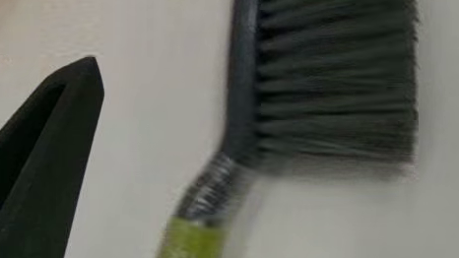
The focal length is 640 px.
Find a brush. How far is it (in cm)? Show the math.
Location: (320, 60)
Opposite edges: (226, 106), (411, 154)
Size in pixels = √((411 − 226)² + (154 − 106)²) = 191 px
True size ≈ 7.1 cm
Distance from the camera = focal length × true size / size in pixels = 640 × 7.1 / 191 = 23.8 cm
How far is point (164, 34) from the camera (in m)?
0.295
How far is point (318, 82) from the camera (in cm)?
23.7
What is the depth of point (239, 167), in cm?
24.4
